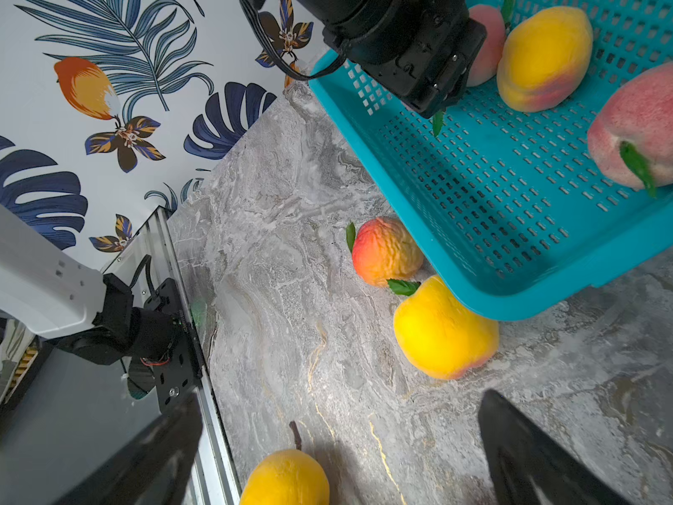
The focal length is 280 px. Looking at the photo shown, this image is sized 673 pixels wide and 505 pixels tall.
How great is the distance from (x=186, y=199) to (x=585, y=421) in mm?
668

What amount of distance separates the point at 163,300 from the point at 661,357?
598 millimetres

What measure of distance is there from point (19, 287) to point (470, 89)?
53.2 cm

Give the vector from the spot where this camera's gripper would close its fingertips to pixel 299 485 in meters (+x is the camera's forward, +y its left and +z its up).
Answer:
(0.136, 0.033, -0.126)

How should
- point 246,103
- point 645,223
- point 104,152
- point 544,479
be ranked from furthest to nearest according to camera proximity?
1. point 246,103
2. point 104,152
3. point 645,223
4. point 544,479

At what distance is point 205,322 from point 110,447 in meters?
0.214

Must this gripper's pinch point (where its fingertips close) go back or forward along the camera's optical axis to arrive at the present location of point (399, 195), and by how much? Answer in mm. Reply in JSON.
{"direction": "forward", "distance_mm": 127}

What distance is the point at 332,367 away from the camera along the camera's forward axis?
31.4 cm

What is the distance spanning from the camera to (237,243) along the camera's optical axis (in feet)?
1.533

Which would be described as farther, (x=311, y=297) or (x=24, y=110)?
(x=24, y=110)

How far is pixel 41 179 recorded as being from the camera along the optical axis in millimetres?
502

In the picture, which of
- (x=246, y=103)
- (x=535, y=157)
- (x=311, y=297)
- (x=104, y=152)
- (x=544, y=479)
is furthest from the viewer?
(x=246, y=103)

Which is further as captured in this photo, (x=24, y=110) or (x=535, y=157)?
(x=24, y=110)

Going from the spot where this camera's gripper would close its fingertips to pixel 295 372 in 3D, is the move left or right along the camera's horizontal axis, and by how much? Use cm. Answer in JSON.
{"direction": "left", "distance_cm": 5.0}

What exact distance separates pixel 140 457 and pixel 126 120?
61.6cm

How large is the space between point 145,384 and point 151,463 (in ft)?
1.530

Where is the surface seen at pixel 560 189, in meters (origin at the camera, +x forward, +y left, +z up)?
(0.266, -0.216, 0.057)

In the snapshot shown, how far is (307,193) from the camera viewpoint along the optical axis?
1.416 feet

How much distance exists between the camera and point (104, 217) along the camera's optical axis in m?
0.587

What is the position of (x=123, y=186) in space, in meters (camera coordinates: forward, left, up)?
(0.574, 0.427, 0.124)

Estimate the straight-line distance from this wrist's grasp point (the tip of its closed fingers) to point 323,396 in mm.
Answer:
232

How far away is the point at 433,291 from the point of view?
0.220m

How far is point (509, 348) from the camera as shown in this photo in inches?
9.58

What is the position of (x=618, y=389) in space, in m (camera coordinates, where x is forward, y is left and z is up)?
(0.203, -0.206, -0.093)

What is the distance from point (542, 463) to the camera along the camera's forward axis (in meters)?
0.068

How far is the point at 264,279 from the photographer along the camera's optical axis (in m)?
0.411

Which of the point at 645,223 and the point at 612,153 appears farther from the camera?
the point at 612,153
